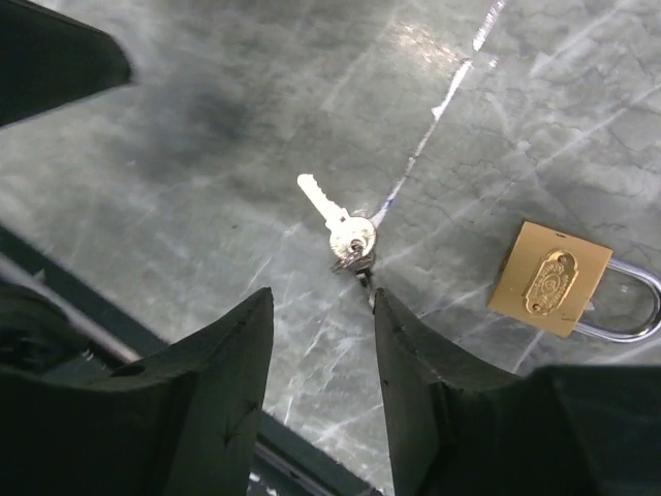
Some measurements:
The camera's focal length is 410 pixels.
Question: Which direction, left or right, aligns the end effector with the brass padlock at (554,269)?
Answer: Right, as far as I can tell.

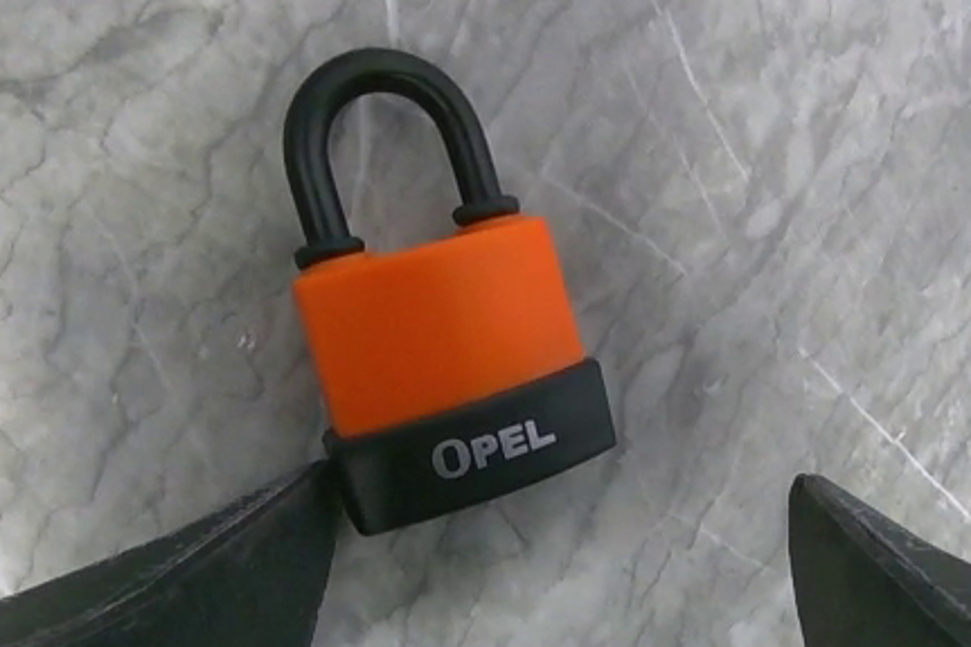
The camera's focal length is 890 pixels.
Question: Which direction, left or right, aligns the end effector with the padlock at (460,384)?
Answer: Left, as far as I can tell.

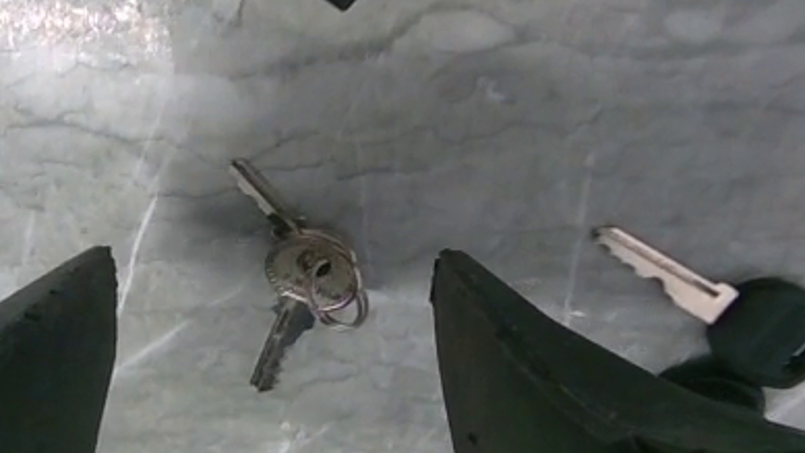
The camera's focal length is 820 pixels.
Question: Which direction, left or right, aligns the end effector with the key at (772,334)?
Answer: Right, as far as I can tell.

